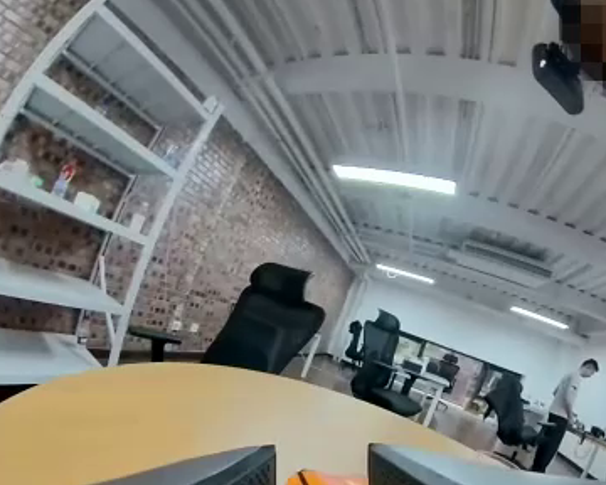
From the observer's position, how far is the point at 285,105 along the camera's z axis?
230.4cm

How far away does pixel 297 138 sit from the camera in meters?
2.858

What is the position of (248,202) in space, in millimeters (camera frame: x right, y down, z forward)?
(-611, -454, 2949)

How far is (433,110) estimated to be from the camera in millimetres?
2111

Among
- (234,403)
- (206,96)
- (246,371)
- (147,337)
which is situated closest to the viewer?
(234,403)

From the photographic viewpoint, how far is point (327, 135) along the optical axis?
312.6cm

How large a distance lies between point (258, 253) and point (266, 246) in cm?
17.5

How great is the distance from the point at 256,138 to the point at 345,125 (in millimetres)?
967

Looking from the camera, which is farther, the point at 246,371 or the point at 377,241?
the point at 377,241

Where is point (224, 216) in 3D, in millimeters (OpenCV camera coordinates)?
(-803, -285, 2679)

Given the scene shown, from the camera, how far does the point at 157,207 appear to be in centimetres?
203.5

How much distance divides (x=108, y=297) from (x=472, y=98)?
2.665 meters

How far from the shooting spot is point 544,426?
154.7 centimetres

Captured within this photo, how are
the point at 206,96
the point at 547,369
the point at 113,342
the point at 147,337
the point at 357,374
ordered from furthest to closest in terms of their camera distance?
the point at 547,369, the point at 206,96, the point at 357,374, the point at 113,342, the point at 147,337

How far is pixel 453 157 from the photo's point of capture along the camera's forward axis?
2.480m

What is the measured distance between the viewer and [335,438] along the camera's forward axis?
1.322ft

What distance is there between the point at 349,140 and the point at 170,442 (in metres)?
3.226

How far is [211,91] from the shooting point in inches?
88.30

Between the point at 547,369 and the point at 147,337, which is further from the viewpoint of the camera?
the point at 547,369

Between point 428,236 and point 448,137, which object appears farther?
point 428,236

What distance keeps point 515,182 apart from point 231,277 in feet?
10.751

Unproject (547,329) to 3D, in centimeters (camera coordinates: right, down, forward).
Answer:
(478.6, 138.0, 351.4)

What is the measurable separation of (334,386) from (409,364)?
1627 millimetres
